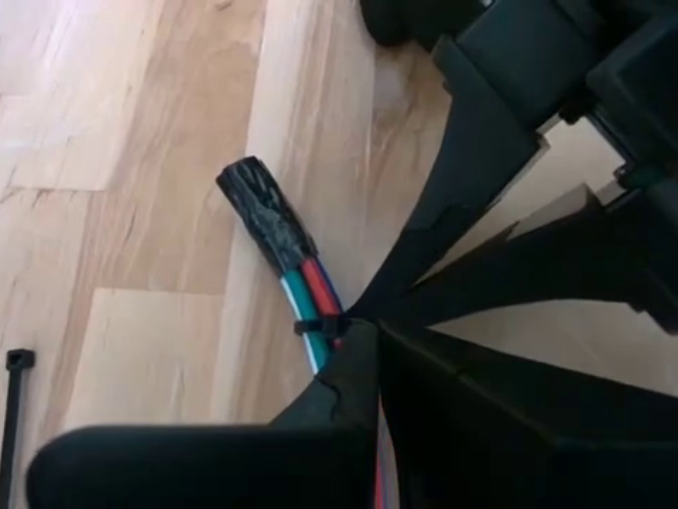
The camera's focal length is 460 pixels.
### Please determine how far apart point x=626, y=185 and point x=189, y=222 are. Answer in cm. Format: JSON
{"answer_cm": 12.7}

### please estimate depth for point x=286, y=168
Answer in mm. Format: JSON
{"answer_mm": 163}

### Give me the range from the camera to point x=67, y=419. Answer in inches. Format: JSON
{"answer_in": 5.3}

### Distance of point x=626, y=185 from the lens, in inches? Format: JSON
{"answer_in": 3.8}

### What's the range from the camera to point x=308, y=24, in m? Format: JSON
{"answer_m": 0.184}

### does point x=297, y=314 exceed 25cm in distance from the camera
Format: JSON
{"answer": false}

